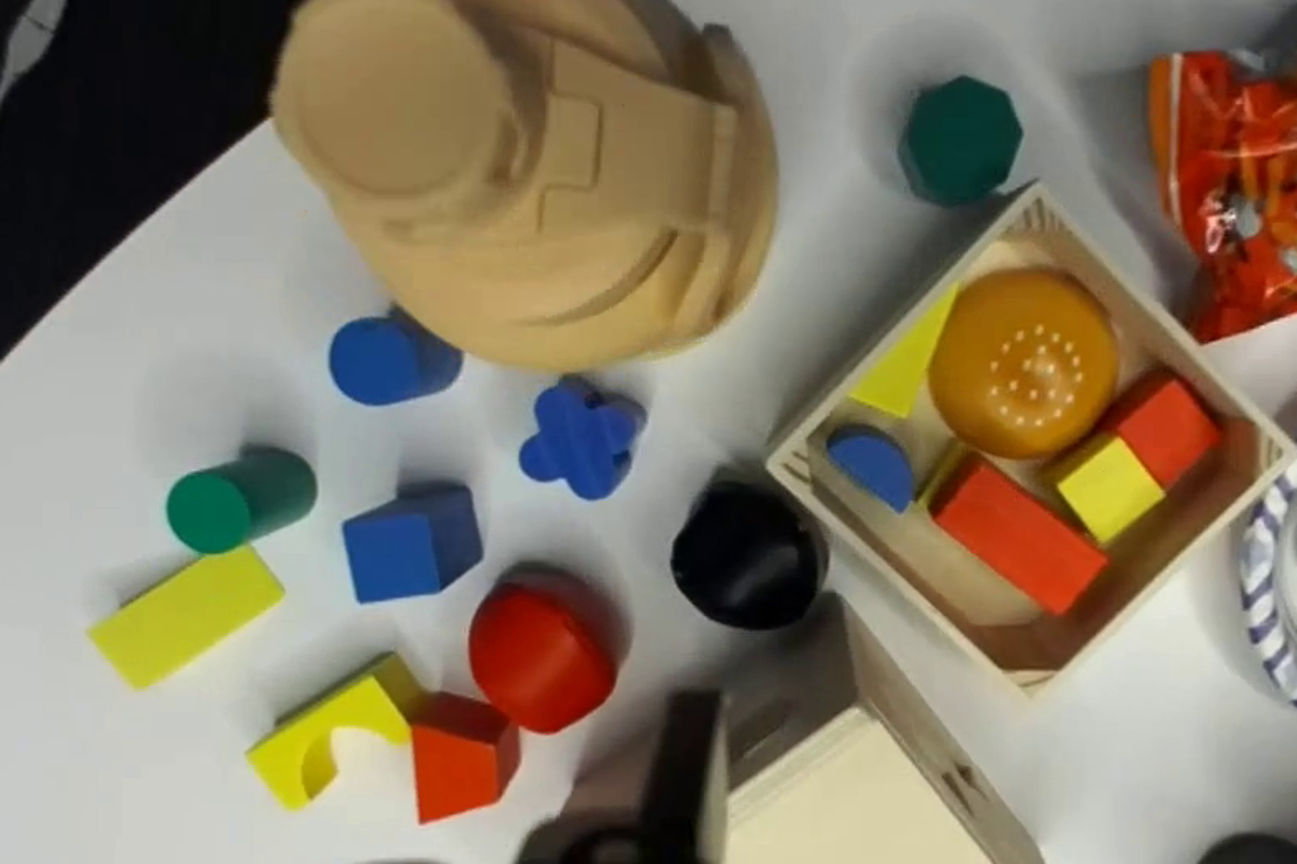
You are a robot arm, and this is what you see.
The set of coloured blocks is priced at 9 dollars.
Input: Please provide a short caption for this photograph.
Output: Colourful toy blocks and a wooden box on a white table
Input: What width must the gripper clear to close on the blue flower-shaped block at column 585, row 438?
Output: Best guess: 3.6 centimeters.
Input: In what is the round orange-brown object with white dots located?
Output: In the open wooden box
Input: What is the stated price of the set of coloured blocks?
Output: 9 dollars
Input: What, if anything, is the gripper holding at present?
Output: The gripper does not appear to be holding anything.
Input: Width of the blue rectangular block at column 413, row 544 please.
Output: Approximately 3.7 centimeters.
